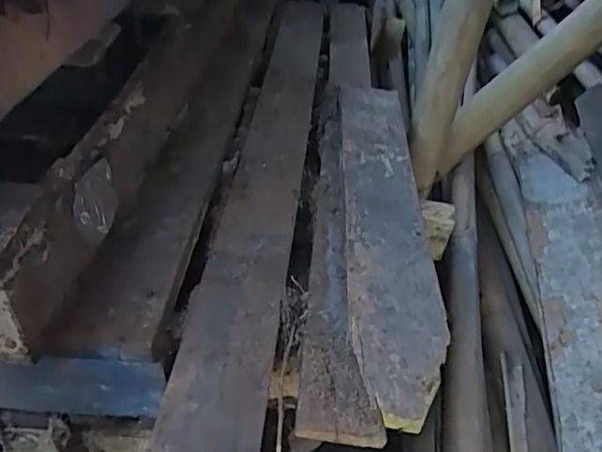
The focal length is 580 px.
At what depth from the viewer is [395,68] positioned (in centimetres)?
159.2

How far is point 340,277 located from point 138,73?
0.32 m

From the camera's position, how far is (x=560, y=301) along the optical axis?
0.77 m

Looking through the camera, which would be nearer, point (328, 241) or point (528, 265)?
point (328, 241)

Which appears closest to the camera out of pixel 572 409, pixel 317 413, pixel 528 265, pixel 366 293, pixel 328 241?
pixel 317 413

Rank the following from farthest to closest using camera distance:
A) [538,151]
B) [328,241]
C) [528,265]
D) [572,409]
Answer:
[538,151] → [528,265] → [572,409] → [328,241]

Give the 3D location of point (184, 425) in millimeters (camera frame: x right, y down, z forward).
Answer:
(-85, 145, 420)

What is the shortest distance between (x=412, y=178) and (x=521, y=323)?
14.96 inches

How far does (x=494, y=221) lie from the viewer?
1.00 m

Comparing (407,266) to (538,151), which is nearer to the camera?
(407,266)

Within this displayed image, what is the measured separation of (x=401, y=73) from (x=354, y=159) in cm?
99.6

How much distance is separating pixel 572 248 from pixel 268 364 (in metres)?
0.54

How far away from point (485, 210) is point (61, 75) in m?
0.69

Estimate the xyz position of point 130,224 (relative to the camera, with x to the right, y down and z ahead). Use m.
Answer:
(-0.169, -0.001, 0.571)

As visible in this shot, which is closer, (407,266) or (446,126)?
(407,266)

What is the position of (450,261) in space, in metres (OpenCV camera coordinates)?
(0.209, 0.049, 0.804)

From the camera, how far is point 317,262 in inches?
22.66

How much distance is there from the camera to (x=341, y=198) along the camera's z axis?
2.106 ft

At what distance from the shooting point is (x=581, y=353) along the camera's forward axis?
2.291 feet

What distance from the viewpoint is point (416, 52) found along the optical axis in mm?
1614

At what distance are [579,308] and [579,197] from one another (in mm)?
207

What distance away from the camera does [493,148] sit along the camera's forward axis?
1.10 metres

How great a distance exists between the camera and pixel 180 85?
78.1 centimetres
